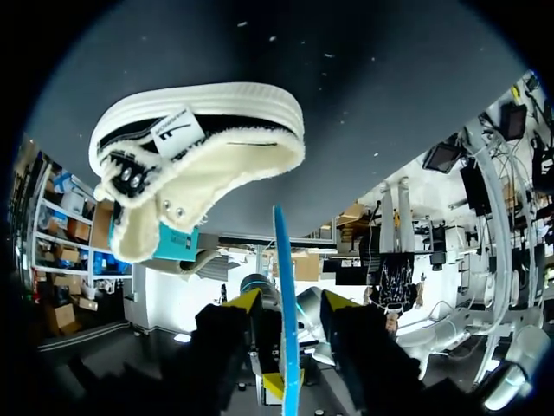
Say which is nearer to the lens: the point at (209,136) or the point at (305,178).
The point at (209,136).
For this image, determine the depth of the shoe near (200,152).
About 0.10 m.
Between the point at (305,178) and the shoe near (200,152), what's the distance?
About 0.19 m.
depth from camera for the point at (370,212)
About 2.56 m.
How far back from the point at (392,226) is the point at (421,203) along the optical axis?
About 0.43 m.
Not the pixel distance, the real one: how far is the point at (392,226) from the point at (421,203)?
About 0.97 m.
